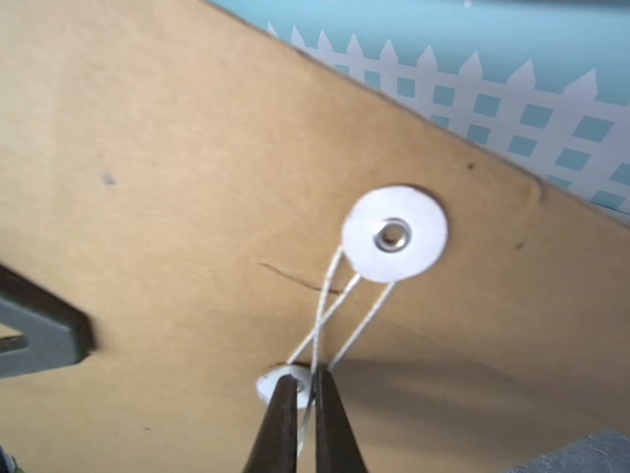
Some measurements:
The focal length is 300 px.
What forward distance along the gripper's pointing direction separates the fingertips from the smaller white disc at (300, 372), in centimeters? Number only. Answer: 0.8
